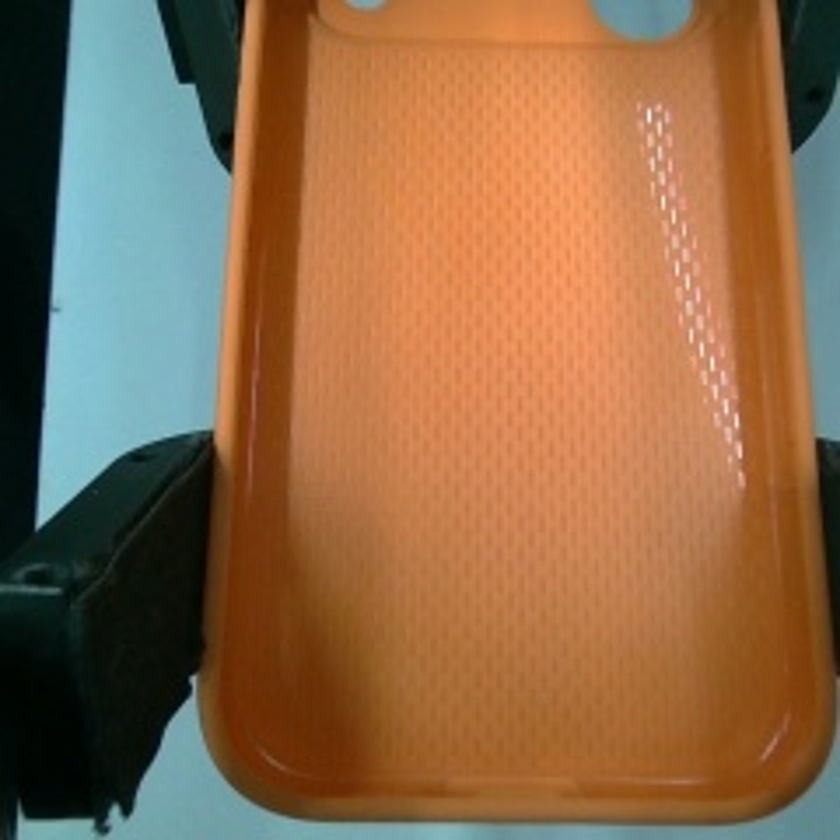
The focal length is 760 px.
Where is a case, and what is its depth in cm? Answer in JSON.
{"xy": [516, 435], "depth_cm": 9.6}
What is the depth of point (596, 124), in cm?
10.6
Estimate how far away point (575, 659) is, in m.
0.090
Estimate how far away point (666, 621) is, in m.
0.091
